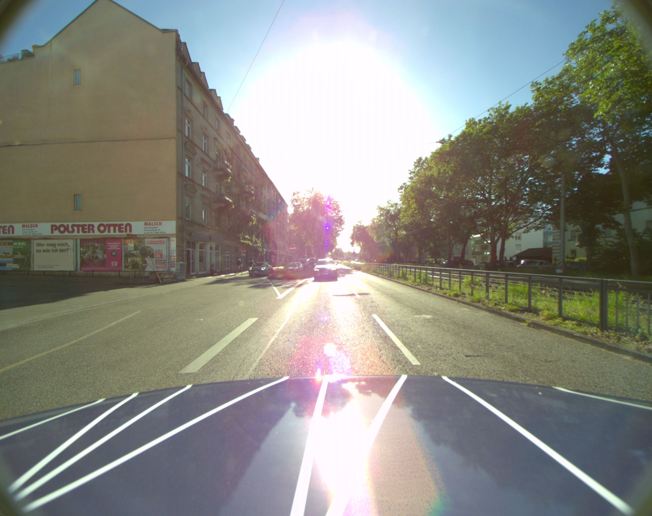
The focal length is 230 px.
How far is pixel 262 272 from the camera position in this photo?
76.3 feet

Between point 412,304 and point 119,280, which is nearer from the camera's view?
point 412,304

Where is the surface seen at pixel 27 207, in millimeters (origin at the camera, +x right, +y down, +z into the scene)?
(-24794, -4353, 18918)

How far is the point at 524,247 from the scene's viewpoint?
185 ft

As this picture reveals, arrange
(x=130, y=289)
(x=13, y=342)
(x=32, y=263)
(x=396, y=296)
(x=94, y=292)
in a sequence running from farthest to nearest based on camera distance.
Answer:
(x=32, y=263)
(x=130, y=289)
(x=94, y=292)
(x=396, y=296)
(x=13, y=342)

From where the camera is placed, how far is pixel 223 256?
2564cm

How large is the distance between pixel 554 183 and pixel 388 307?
3562cm

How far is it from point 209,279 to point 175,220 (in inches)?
216

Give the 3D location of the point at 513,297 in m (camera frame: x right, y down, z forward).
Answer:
(6.05, 1.18, 7.43)

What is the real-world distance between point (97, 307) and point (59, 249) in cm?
1579

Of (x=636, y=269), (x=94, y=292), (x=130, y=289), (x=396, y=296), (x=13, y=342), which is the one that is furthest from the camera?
(x=636, y=269)

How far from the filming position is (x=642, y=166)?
1839 cm

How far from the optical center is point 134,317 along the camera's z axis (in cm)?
743

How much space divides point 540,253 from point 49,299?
63120 millimetres

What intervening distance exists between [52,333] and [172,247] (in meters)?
12.9

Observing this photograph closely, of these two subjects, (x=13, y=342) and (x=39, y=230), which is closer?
(x=13, y=342)

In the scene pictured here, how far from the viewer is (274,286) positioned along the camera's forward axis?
14.7 m

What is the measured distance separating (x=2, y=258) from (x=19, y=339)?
23.7 metres

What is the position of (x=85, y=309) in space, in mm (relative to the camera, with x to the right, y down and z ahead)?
(-9274, 1856, 8794)

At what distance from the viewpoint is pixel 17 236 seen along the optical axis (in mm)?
19021

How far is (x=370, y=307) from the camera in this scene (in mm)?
7689

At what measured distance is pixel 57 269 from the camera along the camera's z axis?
60.6 ft

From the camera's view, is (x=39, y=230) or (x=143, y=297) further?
(x=39, y=230)
